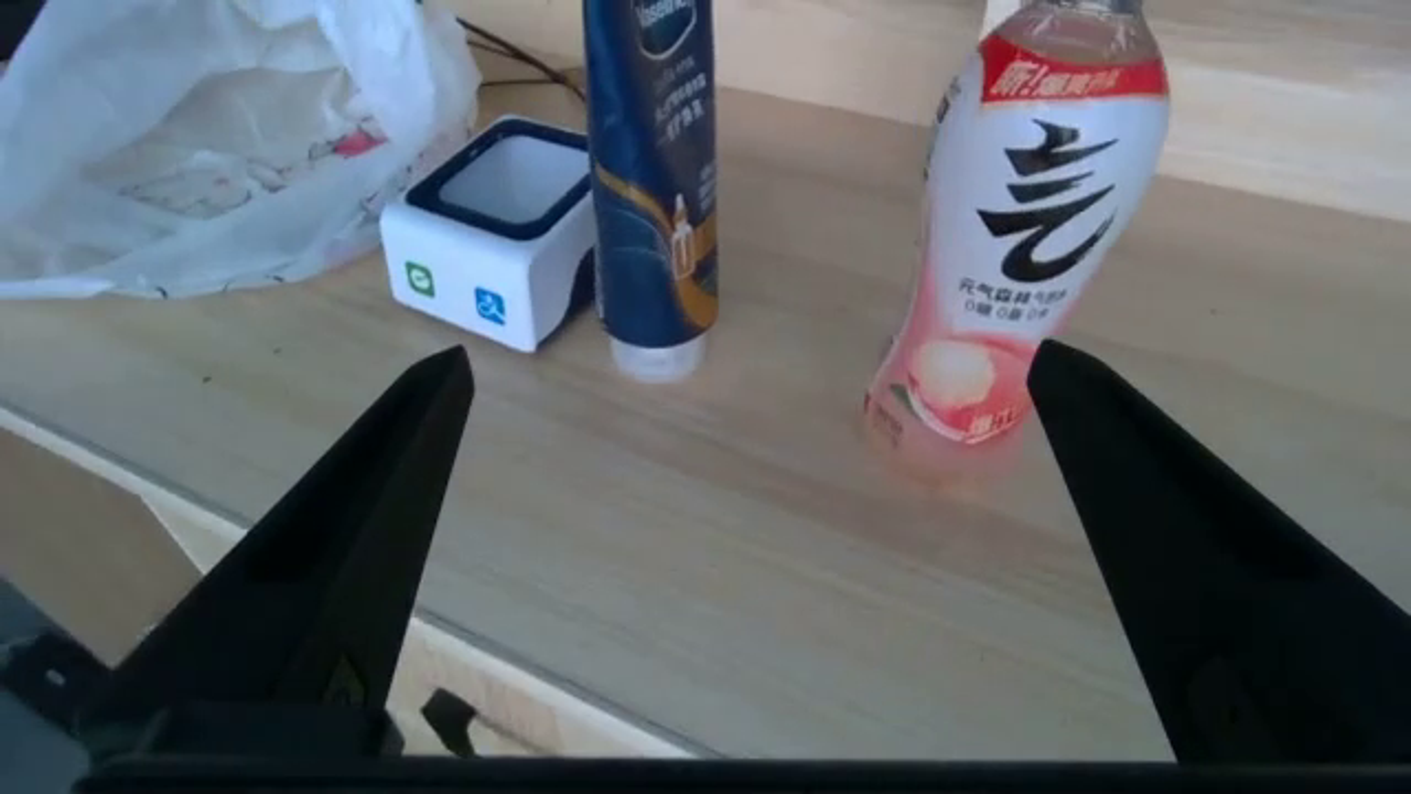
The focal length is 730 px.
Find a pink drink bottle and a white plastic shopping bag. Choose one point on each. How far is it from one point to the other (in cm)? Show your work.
Pink drink bottle: at (1019, 243), depth ≈ 20.7 cm
White plastic shopping bag: at (210, 133), depth ≈ 54.3 cm
Difference across the image ≈ 48.3 cm
Depth difference = 54.3 - 20.7 = 33.6 cm
Total distance = √(difference across the image² + depth difference²) = √(48.3² + 33.6²) = 58.8 cm
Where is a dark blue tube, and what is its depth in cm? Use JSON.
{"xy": [658, 188], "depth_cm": 27.4}
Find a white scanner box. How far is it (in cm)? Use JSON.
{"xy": [494, 267], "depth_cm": 34.0}
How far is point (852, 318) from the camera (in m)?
0.39
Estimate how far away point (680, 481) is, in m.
0.32
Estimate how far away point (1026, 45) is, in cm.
18.9
